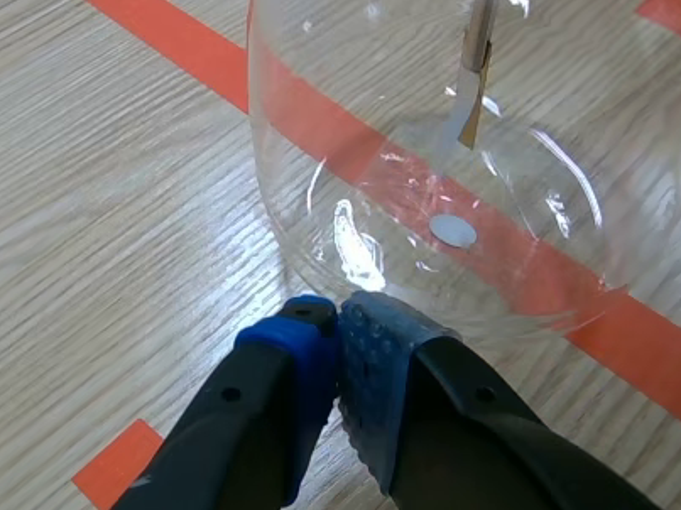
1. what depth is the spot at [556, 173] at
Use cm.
18.4 cm
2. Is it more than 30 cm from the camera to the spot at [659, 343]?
no
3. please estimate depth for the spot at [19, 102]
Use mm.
215 mm
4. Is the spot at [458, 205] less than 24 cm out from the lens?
yes
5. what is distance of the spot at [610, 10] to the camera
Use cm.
22.6 cm
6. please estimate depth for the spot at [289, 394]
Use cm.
10.0 cm
